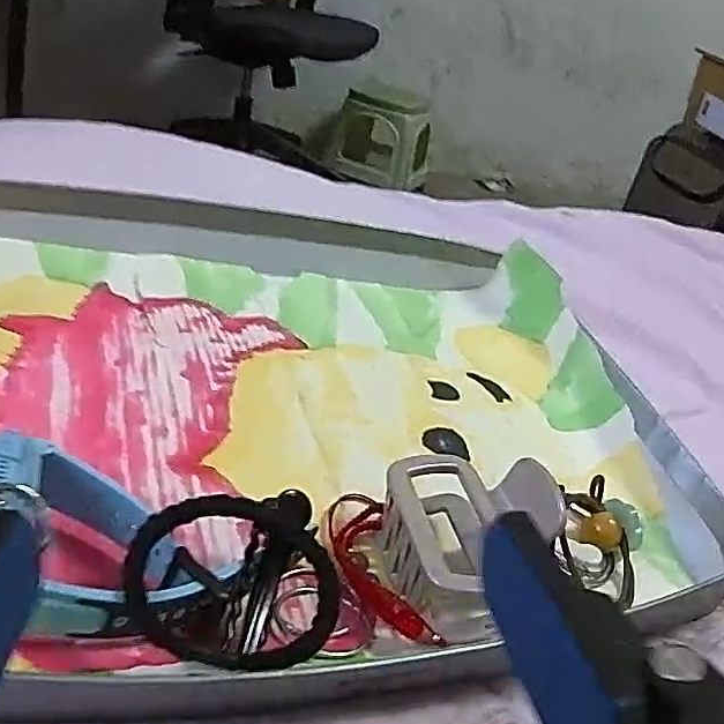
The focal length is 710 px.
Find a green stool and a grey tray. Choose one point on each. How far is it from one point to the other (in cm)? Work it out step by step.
Green stool: pixel (385, 127), depth ≈ 204.9 cm
Grey tray: pixel (64, 216), depth ≈ 34.2 cm
Gap in the image plane ≈ 73.6 cm
Depth gap = 204.9 − 34.2 = 170.7 cm
Straight-line distance = √(gap in the image plane² + depth gap²) = √(73.6² + 170.7²) = 185.9 cm
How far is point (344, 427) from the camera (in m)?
0.287
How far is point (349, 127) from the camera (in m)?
2.084
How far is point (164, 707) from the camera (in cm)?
15.6
